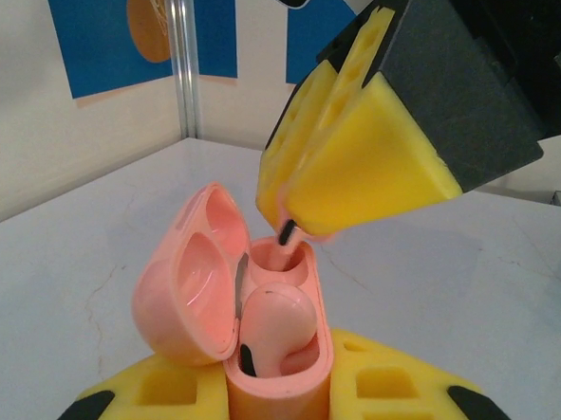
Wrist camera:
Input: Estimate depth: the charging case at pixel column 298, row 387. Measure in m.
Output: Depth: 0.064 meters.
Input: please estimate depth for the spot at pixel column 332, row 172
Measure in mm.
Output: 90 millimeters, roughly.
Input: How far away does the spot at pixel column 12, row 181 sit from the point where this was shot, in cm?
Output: Depth: 53.5 centimeters.
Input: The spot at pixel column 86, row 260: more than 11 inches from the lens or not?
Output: yes
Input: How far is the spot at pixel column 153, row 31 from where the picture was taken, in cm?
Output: It's about 72.1 centimeters away.
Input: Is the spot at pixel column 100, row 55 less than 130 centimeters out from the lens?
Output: yes
